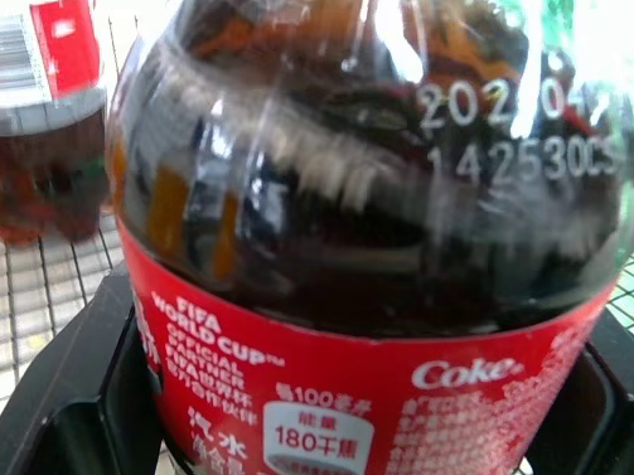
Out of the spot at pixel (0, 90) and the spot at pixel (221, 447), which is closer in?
the spot at pixel (221, 447)
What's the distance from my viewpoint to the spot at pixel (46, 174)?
approx. 198 mm
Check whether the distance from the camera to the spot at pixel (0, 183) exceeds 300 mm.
nope
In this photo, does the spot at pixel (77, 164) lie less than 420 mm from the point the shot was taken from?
yep
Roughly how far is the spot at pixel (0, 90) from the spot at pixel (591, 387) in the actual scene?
approx. 196 mm
